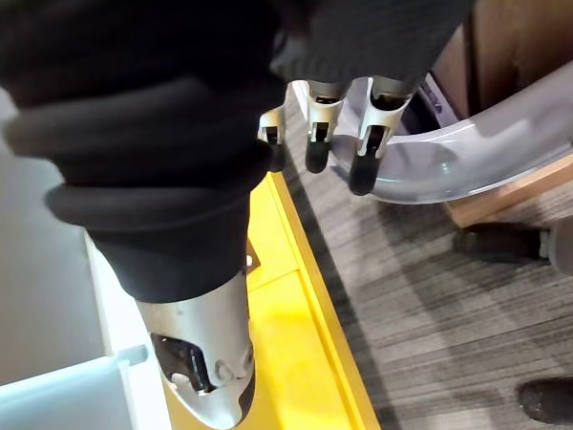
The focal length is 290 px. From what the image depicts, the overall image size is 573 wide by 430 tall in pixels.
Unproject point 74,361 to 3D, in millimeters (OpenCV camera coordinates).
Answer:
(-605, 419, 804)

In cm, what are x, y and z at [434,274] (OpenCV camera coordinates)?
(28.7, 11.7, 56.7)

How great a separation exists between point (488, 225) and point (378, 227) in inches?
7.64

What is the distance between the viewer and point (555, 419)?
438 millimetres

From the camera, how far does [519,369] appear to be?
48.2cm

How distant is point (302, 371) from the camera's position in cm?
45.6

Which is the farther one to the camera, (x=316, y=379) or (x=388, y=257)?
(x=388, y=257)

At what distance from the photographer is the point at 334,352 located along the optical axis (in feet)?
1.464

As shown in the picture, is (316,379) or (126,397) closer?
(316,379)

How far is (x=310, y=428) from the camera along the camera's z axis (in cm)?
44.0

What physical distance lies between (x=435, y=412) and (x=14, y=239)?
116.1cm

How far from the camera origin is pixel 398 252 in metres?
0.606

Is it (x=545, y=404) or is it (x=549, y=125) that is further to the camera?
(x=545, y=404)

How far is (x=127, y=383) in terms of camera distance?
32.98 inches

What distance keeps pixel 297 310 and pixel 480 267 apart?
342 millimetres

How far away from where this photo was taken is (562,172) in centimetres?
45.3

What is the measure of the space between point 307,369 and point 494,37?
454mm

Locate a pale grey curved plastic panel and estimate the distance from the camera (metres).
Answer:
[500, 148], 0.123 metres
